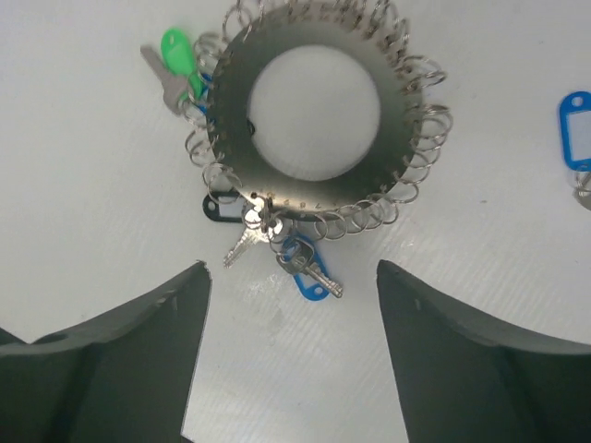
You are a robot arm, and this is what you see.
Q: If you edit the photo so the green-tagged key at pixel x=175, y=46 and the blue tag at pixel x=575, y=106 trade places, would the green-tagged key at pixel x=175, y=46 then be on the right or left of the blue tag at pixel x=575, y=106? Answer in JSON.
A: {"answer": "right"}
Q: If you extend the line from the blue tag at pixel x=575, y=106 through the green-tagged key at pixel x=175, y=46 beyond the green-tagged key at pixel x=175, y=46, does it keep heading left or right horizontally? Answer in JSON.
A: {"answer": "left"}
